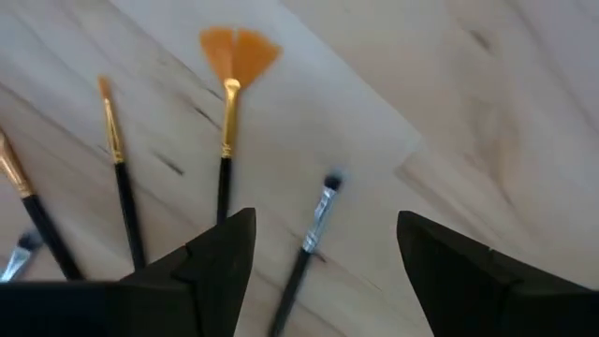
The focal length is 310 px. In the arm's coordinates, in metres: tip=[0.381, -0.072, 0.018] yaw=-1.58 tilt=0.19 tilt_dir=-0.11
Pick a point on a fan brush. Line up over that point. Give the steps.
Fan brush: pixel (234, 65)
Where the gripper would land: (322, 199)
Offset right in the image ≈ -0.038 m
Offset up in the image ≈ 0.058 m
Image right, in the arm's axes = (cos(yaw), sin(yaw)) = (cos(-1.58), sin(-1.58)) = (-0.009, -1.000)
Image up, in the arm's axes = (-sin(yaw), cos(yaw)) = (1.000, -0.009)
Move = offset right × image right + offset up × image up = -0.038 × (-0.009, -1.000) + 0.058 × (1.000, -0.009) = (0.058, 0.037) m
Goal = tip + move = (0.381, -0.072) + (0.058, 0.037) = (0.439, -0.035) m
Length of the move = √(0.058² + 0.037²) = 0.069 m
Lined up before moving (within 0.02 m)? 0.069 ≥ 0.02, so no
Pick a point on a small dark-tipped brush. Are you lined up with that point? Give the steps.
Small dark-tipped brush: pixel (316, 223)
Where the gripper would land: (322, 199)
Offset right in the image ≈ -0.002 m
Offset up in the image ≈ -0.012 m
Image right, in the arm's axes = (cos(yaw), sin(yaw)) = (cos(-1.58), sin(-1.58)) = (-0.009, -1.000)
Image up, in the arm's axes = (-sin(yaw), cos(yaw)) = (1.000, -0.009)
Move = offset right × image right + offset up × image up = -0.002 × (-0.009, -1.000) + (-0.012) × (1.000, -0.009) = (-0.012, 0.002) m
Goal = tip + move = (0.381, -0.072) + (-0.012, 0.002) = (0.369, -0.070) m
Length of the move = √((-0.012)² + 0.002²) = 0.012 m
Lined up (within 0.02 m)? 0.012 < 0.02, so yes
